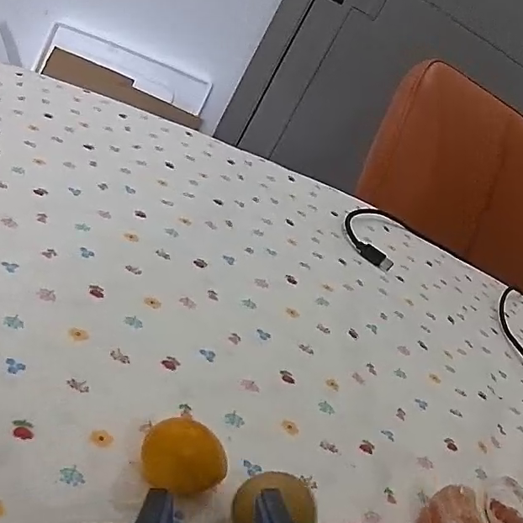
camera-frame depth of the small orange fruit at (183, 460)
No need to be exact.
19 centimetres
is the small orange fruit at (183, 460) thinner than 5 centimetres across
yes
